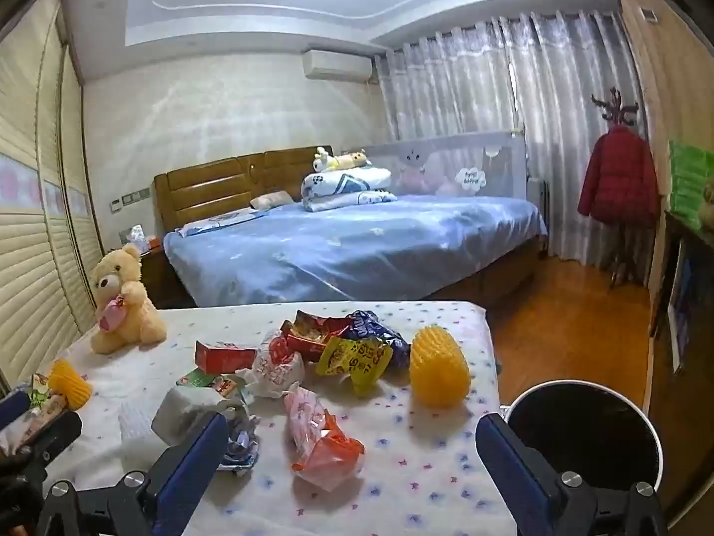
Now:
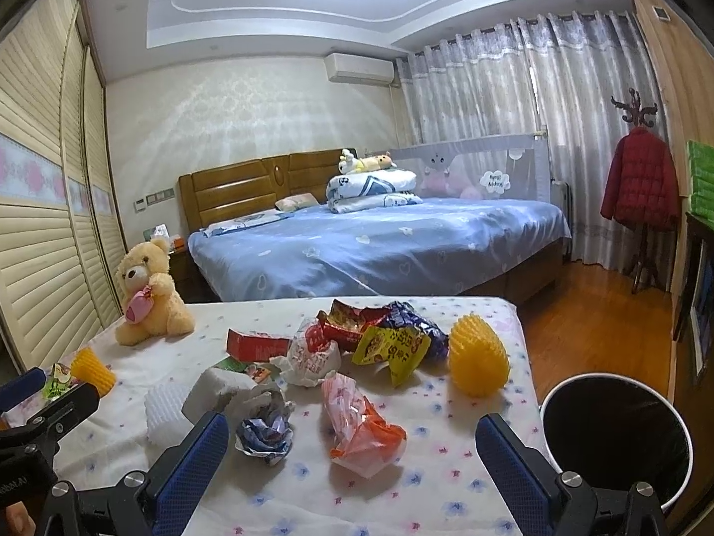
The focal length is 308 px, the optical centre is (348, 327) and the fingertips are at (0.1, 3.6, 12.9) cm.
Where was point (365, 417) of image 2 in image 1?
[324, 431]
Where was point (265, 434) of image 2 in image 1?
[230, 448]
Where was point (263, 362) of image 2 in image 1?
[230, 373]
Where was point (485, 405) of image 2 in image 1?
[447, 416]
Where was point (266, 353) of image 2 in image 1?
[233, 364]
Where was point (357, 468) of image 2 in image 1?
[318, 481]
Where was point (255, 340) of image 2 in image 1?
[221, 352]
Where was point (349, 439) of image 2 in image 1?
[308, 454]
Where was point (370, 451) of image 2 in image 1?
[329, 466]
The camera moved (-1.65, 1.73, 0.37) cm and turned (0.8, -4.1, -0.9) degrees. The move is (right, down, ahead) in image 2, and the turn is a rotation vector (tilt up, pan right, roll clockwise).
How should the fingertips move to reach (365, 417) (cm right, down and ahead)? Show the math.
Same point in image 1: (324, 431)
Lens distortion: small
With the camera's turn undone = (324, 431) rotated by (-0.8, 4.1, 0.9) degrees = (344, 435)
Shift in x = 344 - 365 = -21 px
Pixels from centre = 344 - 348 = -4 px
Depth = (focal length * move right - pixels from centre * move ahead) / shift = (308 * (-1.65) - (-4) * 0.37) / (-21) = (-508.2 - (-1.48)) / (-21) = -506.72 / (-21) = 24.1 cm
Right of the camera ≈ 1.3 cm
Down from the camera ≈ 7.2 cm
Offset = (right, down, depth) - fingertips = (1.3, 7.2, 24.1) - (0.1, 3.6, 12.9) = (1.2, 3.6, 11.2) cm
Between the fingers? no
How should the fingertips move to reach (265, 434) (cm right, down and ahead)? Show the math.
Same point in image 1: (230, 448)
Lens distortion: too large to triangulate
Depth ≈ 23.4 cm
Right of the camera ≈ -6.8 cm
Down from the camera ≈ 8.6 cm
Offset = (right, down, depth) - fingertips = (-6.8, 8.6, 23.4) - (0.1, 3.6, 12.9) = (-6.9, 5.0, 10.5) cm
Between the fingers? no
